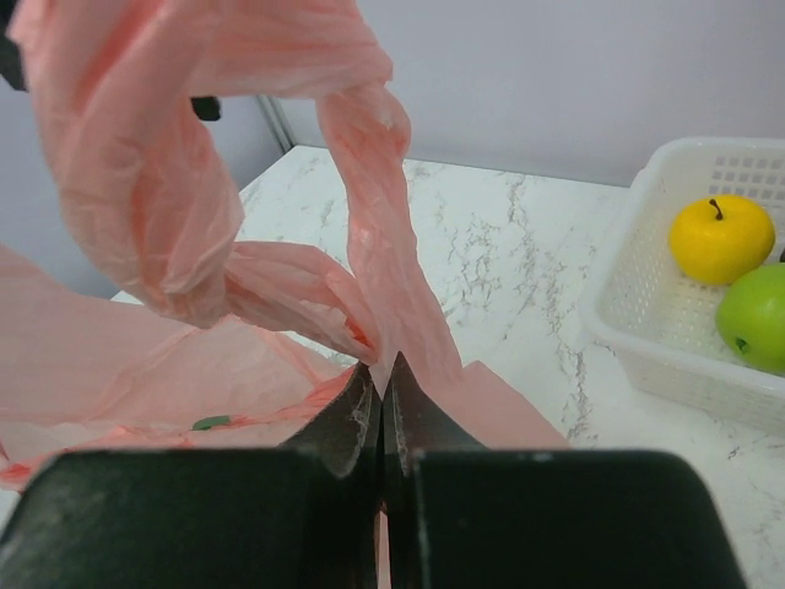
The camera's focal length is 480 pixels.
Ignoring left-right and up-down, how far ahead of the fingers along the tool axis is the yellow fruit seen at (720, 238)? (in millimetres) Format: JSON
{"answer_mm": 218}
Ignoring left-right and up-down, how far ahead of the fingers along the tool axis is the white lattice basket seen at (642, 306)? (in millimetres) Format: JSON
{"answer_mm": 183}
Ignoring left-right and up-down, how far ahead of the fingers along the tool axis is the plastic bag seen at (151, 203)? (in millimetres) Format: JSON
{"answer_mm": 12}
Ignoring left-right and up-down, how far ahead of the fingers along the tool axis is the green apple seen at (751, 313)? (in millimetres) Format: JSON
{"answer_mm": 135}
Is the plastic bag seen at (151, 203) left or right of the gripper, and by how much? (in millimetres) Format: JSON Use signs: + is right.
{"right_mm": -56}
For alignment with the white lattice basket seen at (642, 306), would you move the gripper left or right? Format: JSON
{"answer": "right"}
